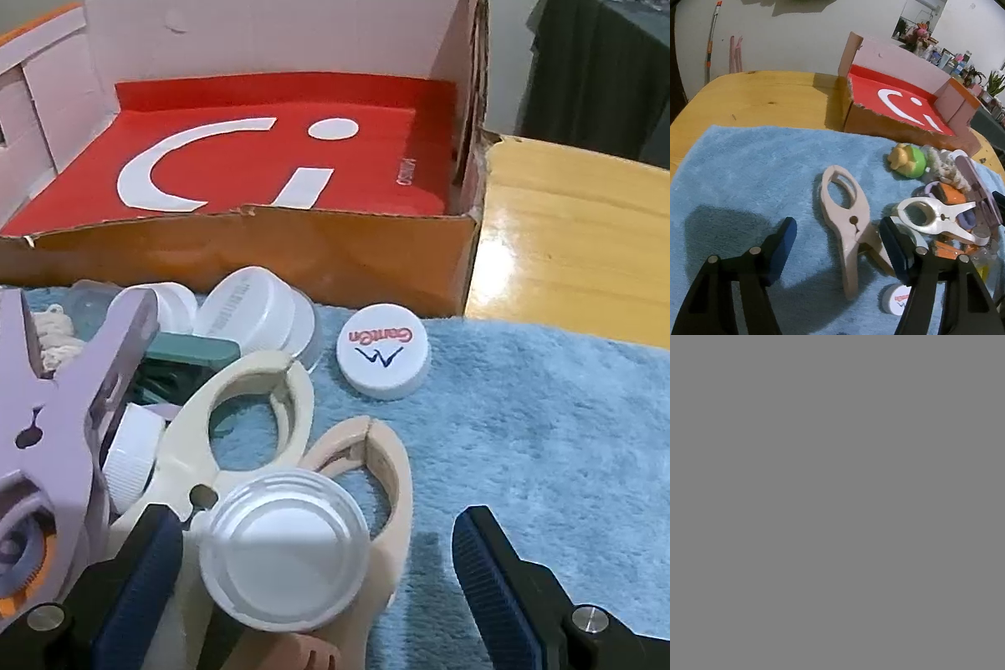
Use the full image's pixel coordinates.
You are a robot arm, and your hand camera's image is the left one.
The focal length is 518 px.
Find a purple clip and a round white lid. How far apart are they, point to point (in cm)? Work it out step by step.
Purple clip: at (35, 452), depth ≈ 10.6 cm
Round white lid: at (286, 561), depth ≈ 11.1 cm
Difference in the image plane ≈ 6.3 cm
Depth difference = 11.1 − 10.6 = 0.5 cm
Straight-line distance = √(difference in the image plane² + depth difference²) = √(6.3² + 0.5²) = 6.3 cm
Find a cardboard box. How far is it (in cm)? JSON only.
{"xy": [235, 251], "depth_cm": 17.4}
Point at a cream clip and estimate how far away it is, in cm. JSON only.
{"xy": [235, 418], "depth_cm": 16.8}
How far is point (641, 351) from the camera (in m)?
0.174
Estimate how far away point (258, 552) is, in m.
0.112
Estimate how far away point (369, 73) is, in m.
0.294
